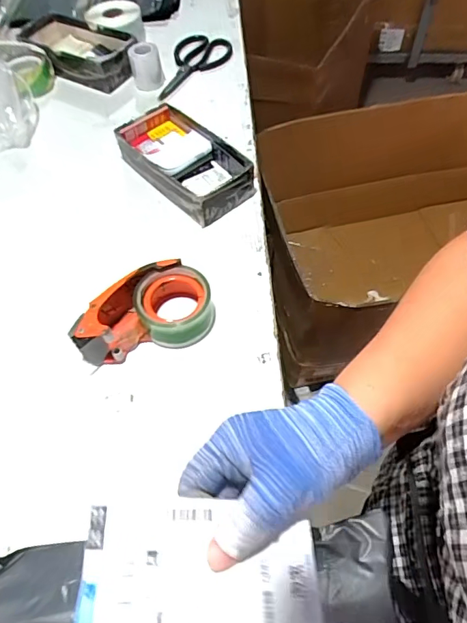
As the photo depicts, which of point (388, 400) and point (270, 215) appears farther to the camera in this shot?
point (270, 215)

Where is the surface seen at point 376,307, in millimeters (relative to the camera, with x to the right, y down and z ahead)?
(268, -7, 846)

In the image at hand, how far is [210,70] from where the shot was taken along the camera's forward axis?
2.689 ft

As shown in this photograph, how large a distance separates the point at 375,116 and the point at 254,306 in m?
0.824

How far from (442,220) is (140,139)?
1.101 metres

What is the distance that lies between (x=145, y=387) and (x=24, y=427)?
0.467ft

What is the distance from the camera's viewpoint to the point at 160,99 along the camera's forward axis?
2.631 ft

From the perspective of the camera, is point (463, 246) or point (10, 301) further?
point (10, 301)

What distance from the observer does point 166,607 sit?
238 mm

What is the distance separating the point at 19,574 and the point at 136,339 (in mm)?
257

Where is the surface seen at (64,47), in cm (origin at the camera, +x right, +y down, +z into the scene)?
(-33.3, -52.1, 88.9)

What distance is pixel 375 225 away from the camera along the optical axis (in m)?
1.426

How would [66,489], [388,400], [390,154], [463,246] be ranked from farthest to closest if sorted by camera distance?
[390,154] > [66,489] > [463,246] > [388,400]

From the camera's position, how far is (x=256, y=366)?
523 mm

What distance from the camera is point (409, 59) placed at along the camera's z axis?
2046 mm

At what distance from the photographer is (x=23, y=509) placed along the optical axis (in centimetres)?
45.1

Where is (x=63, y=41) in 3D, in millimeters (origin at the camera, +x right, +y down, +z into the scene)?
(-333, -530, 884)

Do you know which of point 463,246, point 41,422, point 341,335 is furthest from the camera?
point 341,335

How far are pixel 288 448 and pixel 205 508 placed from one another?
0.061m

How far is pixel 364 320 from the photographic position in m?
0.867

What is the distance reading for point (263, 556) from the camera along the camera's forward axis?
0.849 feet

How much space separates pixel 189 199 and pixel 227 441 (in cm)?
40.8

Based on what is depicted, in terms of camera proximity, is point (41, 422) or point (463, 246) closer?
point (463, 246)
